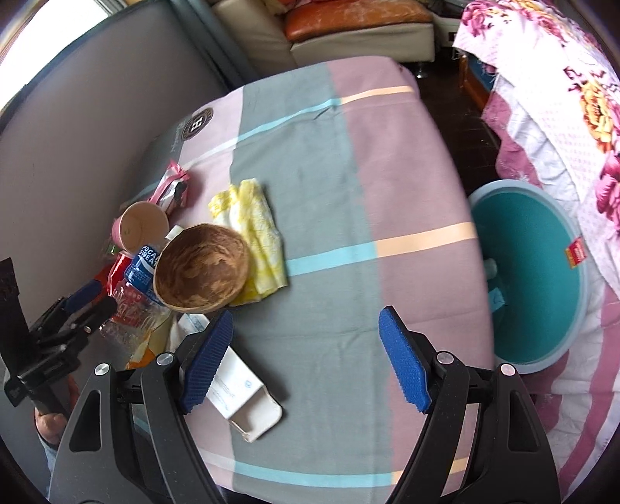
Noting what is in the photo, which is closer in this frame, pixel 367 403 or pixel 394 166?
pixel 367 403

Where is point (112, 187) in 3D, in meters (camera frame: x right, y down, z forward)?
(-0.489, -0.159, 0.440)

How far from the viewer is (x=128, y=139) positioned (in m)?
0.475

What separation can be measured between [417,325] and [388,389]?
56mm

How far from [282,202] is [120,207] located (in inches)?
16.36

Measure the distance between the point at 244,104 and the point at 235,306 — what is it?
1.077ft

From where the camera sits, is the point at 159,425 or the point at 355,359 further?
the point at 355,359

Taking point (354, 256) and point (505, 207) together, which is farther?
point (505, 207)

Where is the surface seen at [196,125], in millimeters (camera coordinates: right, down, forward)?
(-214, -244, 384)

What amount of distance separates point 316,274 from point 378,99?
0.767 ft

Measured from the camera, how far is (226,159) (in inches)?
11.95

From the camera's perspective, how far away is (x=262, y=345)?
0.203 meters

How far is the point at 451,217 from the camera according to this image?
181 mm

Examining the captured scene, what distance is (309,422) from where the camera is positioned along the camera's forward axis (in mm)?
166

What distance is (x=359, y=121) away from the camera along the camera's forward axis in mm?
246

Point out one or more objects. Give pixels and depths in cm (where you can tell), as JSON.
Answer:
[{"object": "white carton", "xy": [240, 391], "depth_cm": 17.3}, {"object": "grey wall panel", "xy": [77, 128]}, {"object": "teal bin", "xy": [531, 275]}, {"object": "floral quilt", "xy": [574, 128]}]

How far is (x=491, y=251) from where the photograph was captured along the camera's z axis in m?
0.322

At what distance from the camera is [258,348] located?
203mm
